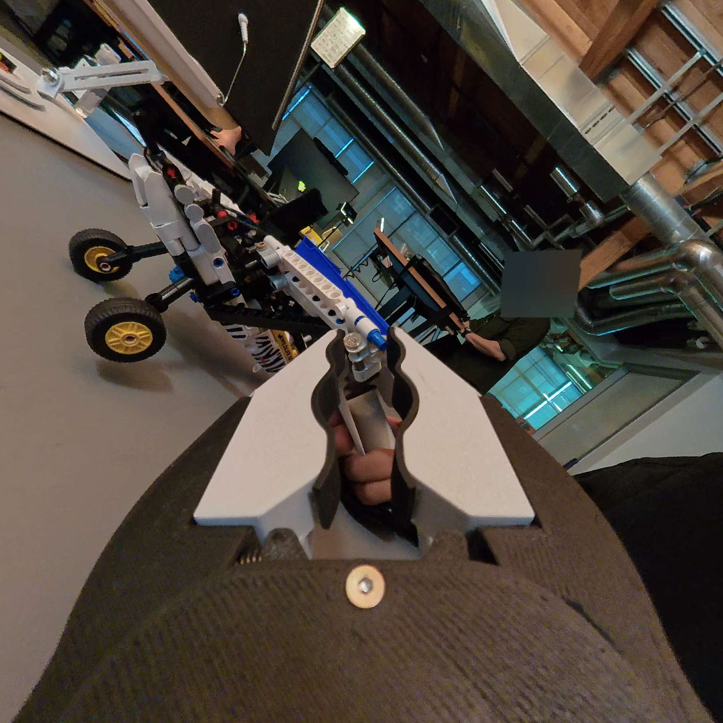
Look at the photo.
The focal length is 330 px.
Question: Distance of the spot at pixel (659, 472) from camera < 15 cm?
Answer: no

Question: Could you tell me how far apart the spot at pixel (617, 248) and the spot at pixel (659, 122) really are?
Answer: 98 cm

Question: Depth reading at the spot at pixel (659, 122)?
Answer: 256 cm

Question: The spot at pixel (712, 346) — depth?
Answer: 276 cm

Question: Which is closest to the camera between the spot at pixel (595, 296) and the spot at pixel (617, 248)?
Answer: the spot at pixel (617, 248)

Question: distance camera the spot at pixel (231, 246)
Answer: 19 cm

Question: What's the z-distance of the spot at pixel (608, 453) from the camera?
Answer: 270 cm

